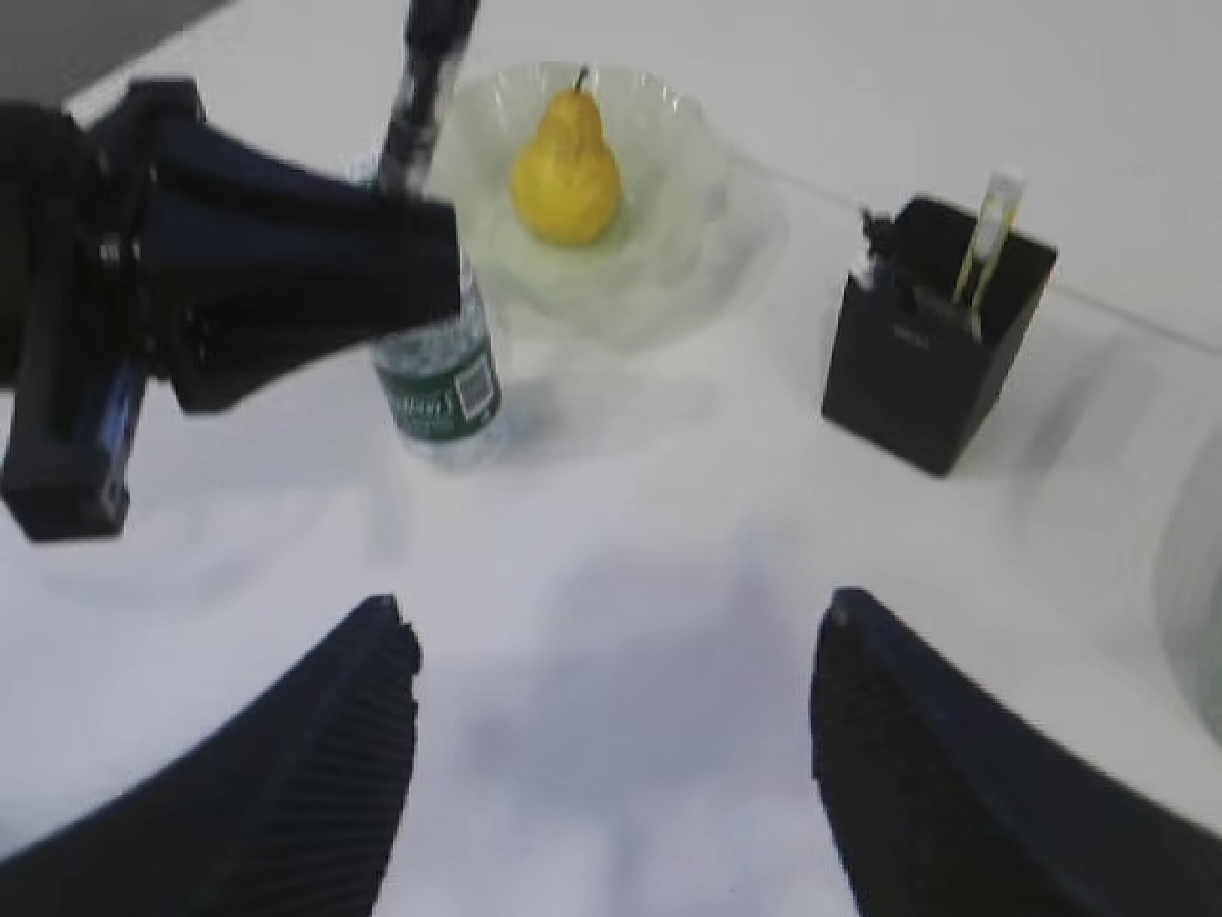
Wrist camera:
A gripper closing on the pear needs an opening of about 6.8 centimetres.
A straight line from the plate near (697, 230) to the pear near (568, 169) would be 9.9 centimetres long.
